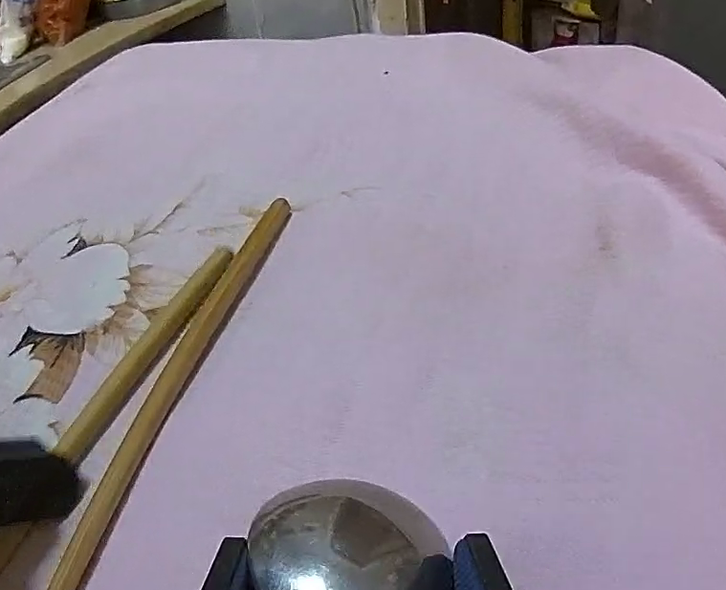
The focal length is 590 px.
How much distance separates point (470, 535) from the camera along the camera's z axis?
0.11m

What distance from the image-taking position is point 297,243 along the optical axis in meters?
0.21

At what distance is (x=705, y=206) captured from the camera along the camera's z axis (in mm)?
201

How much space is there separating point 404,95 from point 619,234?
15.2 cm

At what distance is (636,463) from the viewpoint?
126mm

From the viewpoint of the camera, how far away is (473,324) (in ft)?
0.56

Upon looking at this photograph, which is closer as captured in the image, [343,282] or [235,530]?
[235,530]

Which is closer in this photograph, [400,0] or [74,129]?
[74,129]

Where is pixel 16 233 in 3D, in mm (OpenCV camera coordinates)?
(-169, -37, 254)

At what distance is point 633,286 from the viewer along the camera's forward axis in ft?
0.57

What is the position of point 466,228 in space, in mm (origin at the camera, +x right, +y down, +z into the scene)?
(37, -25, 208)

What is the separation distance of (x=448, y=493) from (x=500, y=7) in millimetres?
1498

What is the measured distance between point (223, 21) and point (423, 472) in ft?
2.55

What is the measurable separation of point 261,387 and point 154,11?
2.271ft

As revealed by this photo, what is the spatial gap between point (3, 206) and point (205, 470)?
23.6 centimetres

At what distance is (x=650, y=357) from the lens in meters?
0.15

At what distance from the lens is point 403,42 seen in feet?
1.20

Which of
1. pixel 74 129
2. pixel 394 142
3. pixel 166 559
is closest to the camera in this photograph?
pixel 166 559

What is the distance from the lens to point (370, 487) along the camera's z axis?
0.398 feet

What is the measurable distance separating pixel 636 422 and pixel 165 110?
1.011ft

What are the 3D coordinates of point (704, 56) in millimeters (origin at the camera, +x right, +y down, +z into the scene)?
(588, -444, 847)

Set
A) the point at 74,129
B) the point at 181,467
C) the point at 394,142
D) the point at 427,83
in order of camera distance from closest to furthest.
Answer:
the point at 181,467 → the point at 394,142 → the point at 427,83 → the point at 74,129

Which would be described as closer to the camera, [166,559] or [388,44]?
[166,559]
